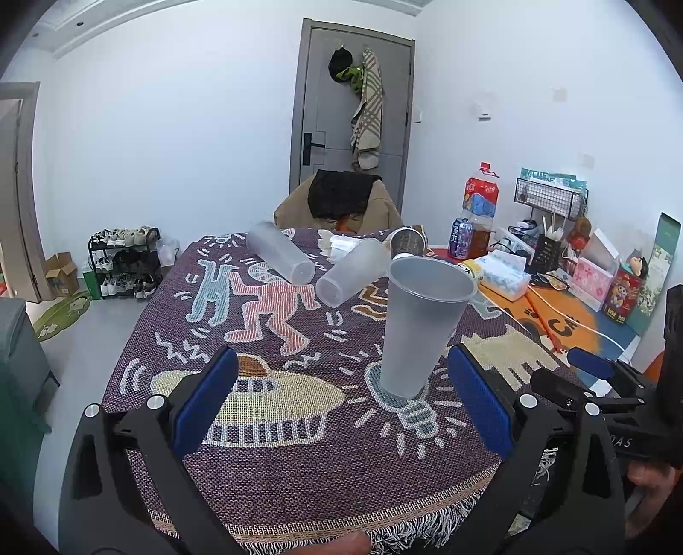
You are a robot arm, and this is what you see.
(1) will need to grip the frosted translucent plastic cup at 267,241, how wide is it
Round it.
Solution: about 7 centimeters
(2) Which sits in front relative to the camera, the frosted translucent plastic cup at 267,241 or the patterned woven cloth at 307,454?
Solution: the patterned woven cloth
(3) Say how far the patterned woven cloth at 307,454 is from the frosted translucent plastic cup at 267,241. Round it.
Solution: about 43 centimeters
